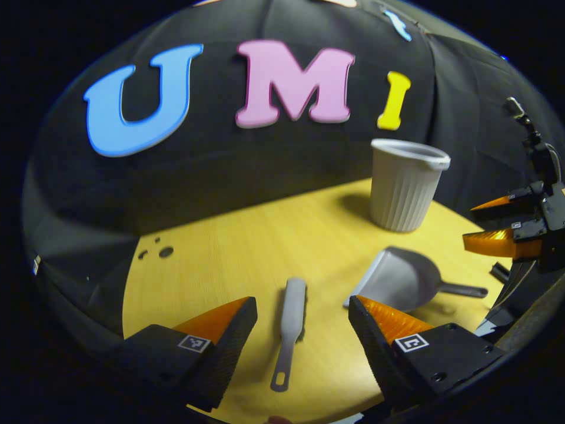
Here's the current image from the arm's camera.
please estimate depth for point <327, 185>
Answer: 60.5 cm
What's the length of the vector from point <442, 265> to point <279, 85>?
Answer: 60.8 cm
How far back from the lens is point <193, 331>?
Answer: 7.6 cm
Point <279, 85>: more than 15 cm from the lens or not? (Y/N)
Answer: Y
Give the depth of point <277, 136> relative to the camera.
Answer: 44.0 cm
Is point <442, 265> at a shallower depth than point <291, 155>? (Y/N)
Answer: Y
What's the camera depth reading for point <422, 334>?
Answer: 5.3 cm
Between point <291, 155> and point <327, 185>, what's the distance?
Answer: 18.9 cm
